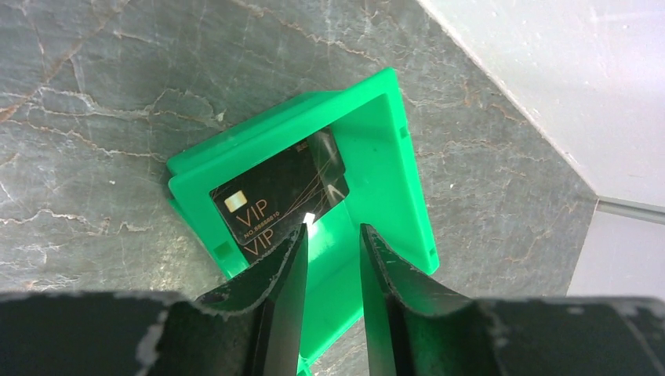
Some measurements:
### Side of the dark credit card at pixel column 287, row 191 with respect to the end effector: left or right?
left

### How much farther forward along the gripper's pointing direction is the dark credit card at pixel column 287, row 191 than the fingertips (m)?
around 0.05 m

